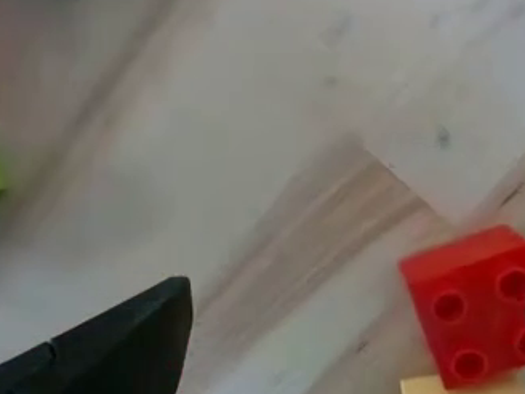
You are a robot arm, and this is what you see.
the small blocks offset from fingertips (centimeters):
right 2.8, down 1.3, forward 1.5
